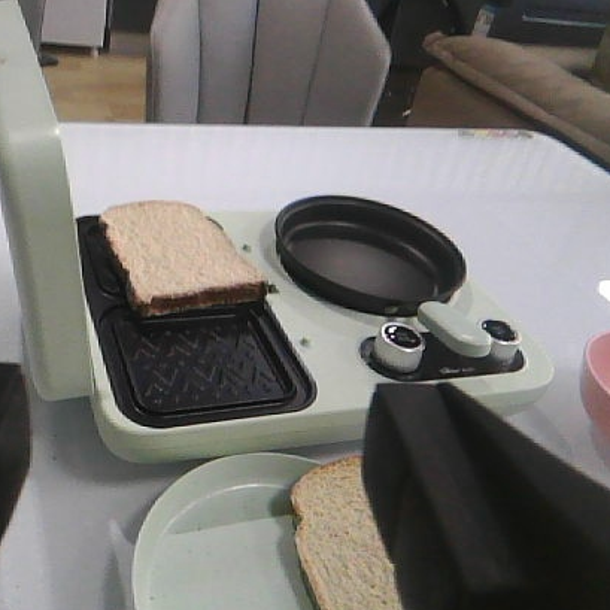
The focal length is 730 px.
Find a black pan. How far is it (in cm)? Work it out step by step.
Pixel: (364, 254)
Edge pixels: (277, 233), (463, 280)
Size in the image = sqrt((463 - 277)^2 + (280 - 233)^2) = 192 px
Actual size ≈ 15.8 cm
Distance = focal length * actual size / size in the image = 730 * 15.8 / 192 = 60.1 cm
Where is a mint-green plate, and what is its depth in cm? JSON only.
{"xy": [218, 574], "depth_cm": 42.7}
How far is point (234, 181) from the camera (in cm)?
86.5
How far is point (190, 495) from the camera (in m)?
0.456
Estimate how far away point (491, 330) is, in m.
0.544
